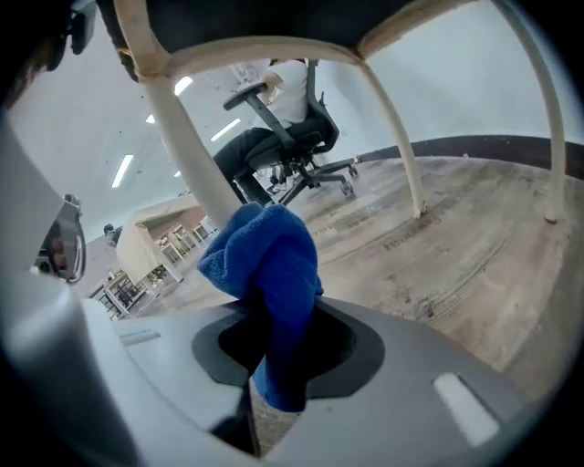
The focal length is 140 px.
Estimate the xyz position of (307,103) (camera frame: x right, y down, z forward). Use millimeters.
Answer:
(91, -748, 638)

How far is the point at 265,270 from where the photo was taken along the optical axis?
0.084m

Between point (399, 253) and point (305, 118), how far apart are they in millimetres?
861

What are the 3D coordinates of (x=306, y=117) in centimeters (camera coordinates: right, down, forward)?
(8.6, -67.5, 68.1)

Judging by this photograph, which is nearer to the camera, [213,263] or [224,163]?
[213,263]

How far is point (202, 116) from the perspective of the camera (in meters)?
2.991

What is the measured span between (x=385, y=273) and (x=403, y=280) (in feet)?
0.114

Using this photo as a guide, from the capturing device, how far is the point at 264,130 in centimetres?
65.1

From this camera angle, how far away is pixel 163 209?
3.628 ft

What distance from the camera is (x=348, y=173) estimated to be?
1.004 metres

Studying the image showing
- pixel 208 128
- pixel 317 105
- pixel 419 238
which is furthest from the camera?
pixel 208 128

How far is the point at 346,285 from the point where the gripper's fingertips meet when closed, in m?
0.170

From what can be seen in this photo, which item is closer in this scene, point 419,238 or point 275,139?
point 419,238

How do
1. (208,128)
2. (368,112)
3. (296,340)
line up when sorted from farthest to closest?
(208,128), (368,112), (296,340)

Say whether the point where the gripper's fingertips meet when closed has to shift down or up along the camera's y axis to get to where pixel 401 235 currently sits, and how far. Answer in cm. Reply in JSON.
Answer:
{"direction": "up", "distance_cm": 4.3}

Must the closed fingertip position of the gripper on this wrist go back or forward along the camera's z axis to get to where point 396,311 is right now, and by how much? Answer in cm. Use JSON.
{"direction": "forward", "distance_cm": 3.6}

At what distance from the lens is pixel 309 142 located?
68.2 centimetres

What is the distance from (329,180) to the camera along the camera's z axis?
713 millimetres

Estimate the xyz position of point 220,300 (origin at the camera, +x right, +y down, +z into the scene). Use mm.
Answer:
(-239, 234, 407)

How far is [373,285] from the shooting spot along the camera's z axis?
0.199 m

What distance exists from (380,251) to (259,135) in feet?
2.546

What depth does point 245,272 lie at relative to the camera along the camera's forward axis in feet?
0.264

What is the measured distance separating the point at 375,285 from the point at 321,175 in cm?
70.2

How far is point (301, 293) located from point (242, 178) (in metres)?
0.967

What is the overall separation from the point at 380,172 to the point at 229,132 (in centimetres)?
512.9

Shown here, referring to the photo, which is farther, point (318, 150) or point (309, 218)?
point (318, 150)

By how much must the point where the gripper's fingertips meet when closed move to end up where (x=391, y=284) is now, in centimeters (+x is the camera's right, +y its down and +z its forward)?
(16.1, 2.9, 7.4)
